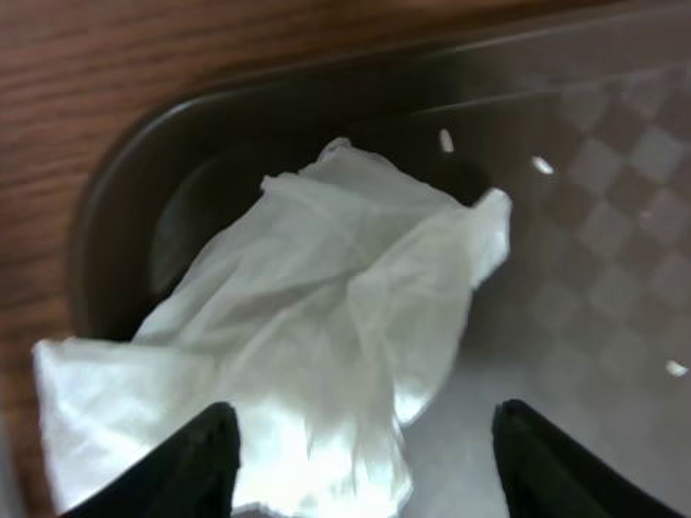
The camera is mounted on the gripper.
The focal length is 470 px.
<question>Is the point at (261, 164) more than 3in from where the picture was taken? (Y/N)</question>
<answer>Y</answer>
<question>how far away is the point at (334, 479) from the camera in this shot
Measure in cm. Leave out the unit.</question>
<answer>10.8</answer>
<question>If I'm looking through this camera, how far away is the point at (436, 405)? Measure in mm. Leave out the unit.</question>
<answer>131</answer>
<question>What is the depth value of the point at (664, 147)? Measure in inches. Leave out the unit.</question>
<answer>4.9</answer>
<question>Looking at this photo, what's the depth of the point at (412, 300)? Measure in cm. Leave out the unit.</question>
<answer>11.0</answer>
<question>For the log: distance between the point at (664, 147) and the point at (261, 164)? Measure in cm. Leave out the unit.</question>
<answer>11.2</answer>
